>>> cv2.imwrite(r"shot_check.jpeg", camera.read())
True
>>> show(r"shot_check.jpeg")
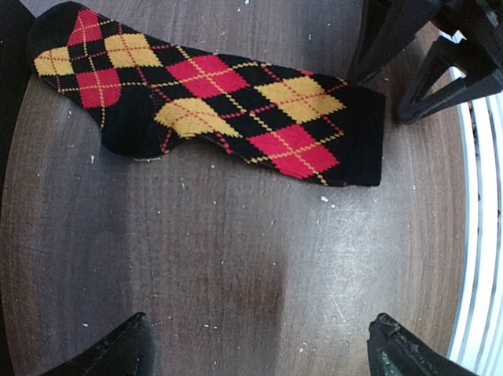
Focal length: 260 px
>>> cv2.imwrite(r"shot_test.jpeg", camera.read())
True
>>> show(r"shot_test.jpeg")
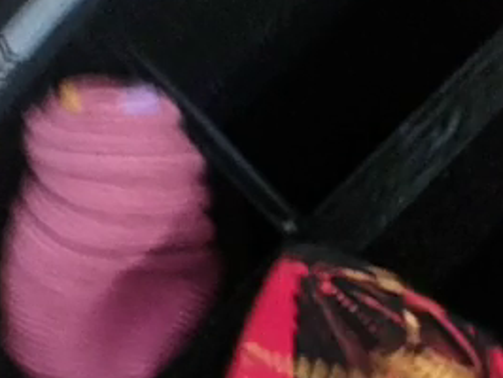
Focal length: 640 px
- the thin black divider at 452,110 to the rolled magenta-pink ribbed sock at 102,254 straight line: 9.0 centimetres
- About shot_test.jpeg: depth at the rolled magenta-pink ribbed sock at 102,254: 15.0 centimetres
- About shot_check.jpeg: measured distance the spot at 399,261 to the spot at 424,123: 10.6 centimetres
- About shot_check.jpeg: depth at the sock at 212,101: 16.1 centimetres
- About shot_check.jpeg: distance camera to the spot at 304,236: 16.1 centimetres
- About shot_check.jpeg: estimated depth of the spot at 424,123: 17.1 centimetres
